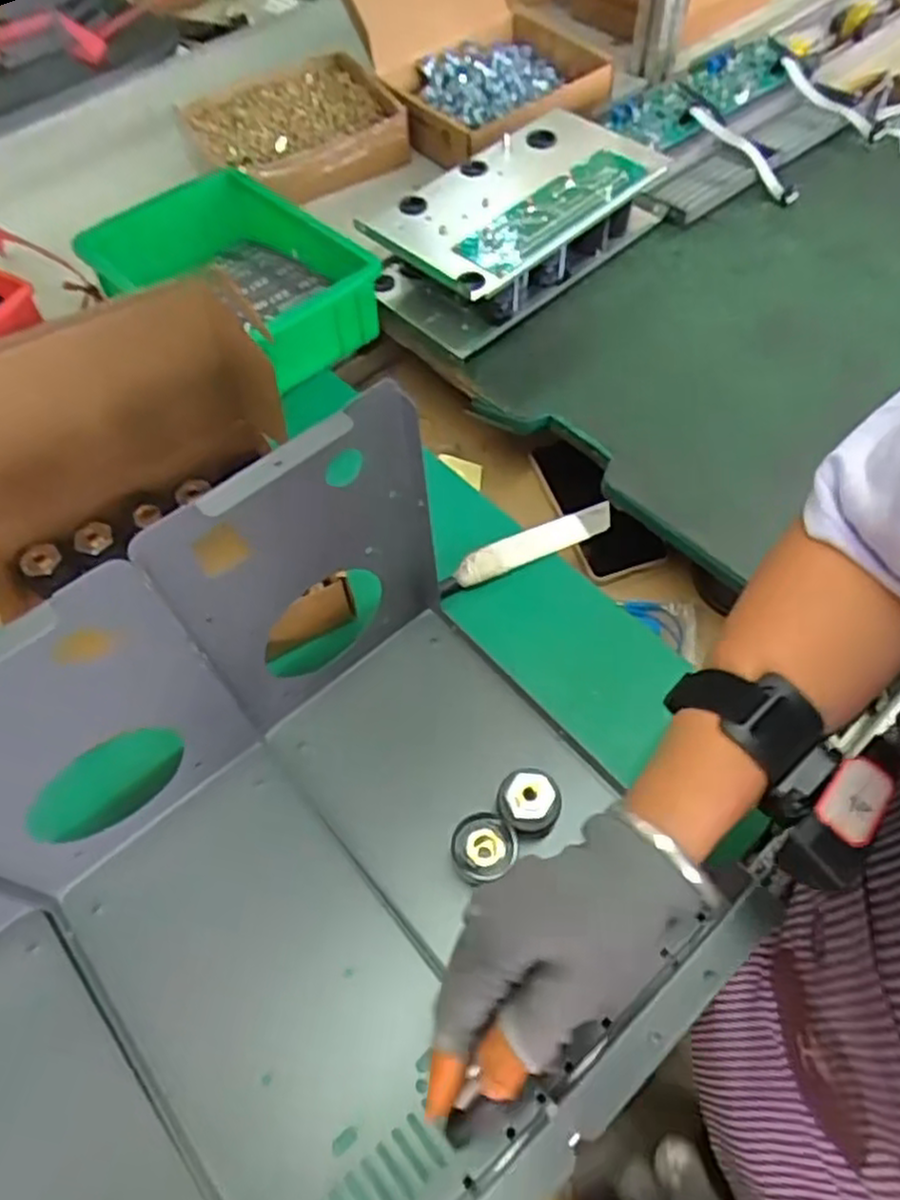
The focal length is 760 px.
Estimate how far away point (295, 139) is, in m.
0.78
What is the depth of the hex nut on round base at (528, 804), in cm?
45.0
